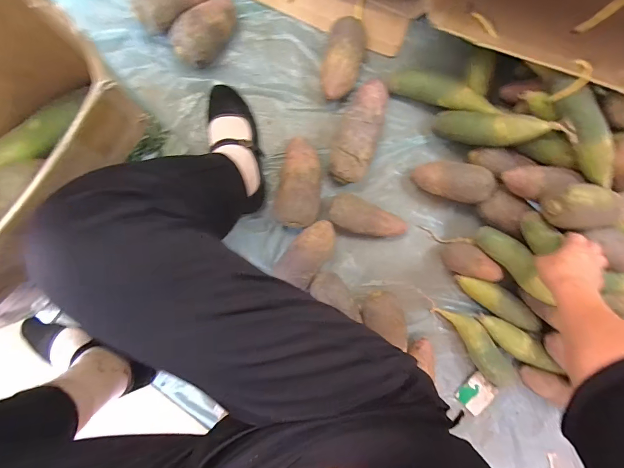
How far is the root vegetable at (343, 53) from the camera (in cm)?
63.5
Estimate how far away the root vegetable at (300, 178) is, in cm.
61.4
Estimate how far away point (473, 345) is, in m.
0.648
